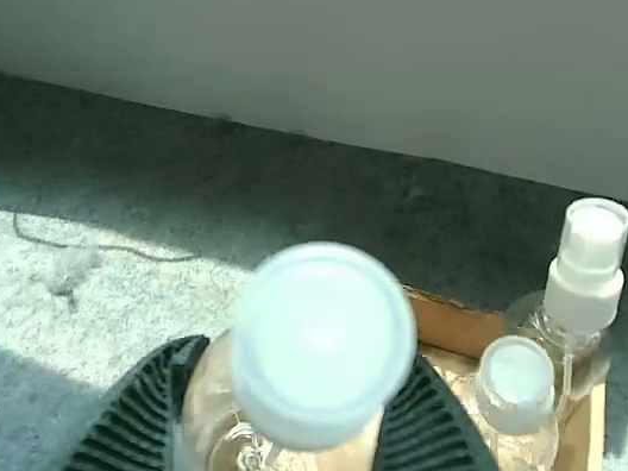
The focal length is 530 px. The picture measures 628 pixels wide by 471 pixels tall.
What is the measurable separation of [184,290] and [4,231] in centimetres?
13.9

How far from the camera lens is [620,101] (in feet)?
1.02

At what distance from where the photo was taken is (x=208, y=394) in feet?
0.34

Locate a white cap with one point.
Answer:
(322, 344)

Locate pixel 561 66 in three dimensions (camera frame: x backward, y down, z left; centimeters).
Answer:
(-30.8, -9.5, -14.0)

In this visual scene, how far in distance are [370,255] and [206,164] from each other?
143 mm

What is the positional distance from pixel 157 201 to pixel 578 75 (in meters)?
0.27

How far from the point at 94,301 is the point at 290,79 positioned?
197mm

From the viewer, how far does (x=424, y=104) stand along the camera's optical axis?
0.36 metres

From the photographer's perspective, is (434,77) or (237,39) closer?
(434,77)

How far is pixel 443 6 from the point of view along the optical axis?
30.4 centimetres

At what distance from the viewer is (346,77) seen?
361mm

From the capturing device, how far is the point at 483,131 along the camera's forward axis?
1.171 feet

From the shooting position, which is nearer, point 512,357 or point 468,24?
point 512,357

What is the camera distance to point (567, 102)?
0.32 metres

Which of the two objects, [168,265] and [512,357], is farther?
[168,265]

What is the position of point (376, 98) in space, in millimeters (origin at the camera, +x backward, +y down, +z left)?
(-365, -93, -42)

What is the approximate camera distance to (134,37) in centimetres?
39.4
